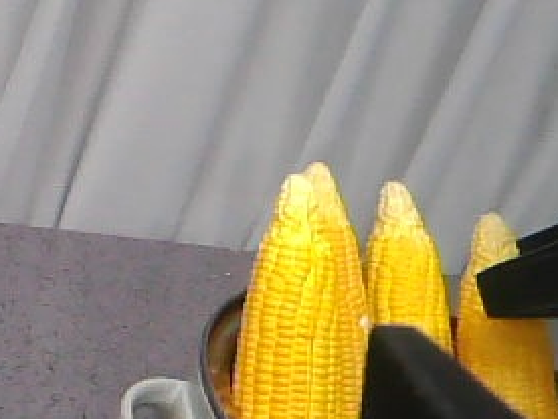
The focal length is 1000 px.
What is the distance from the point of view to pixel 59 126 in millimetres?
770

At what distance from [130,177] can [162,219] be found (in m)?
0.055

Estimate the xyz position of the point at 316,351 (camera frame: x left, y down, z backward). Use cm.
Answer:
(-1.6, 6.2, -44.6)

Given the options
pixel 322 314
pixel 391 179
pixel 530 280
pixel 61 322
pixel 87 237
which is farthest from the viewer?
pixel 391 179

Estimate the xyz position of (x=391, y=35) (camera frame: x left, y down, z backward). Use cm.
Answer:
(-9.5, -14.9, -86.4)

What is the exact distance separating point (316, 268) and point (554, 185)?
634 mm

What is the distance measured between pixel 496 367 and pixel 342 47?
38.3cm

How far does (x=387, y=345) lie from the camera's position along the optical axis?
4.49 inches

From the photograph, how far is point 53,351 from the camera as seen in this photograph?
64.7 cm

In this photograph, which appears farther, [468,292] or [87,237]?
[87,237]

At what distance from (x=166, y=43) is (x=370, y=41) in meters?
0.178

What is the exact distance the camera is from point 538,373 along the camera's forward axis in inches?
20.73

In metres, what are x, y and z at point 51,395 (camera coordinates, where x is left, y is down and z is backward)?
(0.138, 0.114, -0.605)

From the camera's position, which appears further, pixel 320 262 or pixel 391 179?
pixel 391 179

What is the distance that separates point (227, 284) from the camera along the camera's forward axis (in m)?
0.825

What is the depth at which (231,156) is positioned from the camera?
0.867 metres

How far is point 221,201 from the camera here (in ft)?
2.890

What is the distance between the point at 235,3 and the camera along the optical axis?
764mm

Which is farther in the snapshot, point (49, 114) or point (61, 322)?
point (49, 114)

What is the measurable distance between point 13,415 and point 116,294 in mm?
181

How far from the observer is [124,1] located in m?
0.748

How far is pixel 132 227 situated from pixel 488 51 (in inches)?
13.62

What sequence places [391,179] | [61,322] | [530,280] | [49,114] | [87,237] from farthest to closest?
[391,179]
[87,237]
[49,114]
[61,322]
[530,280]
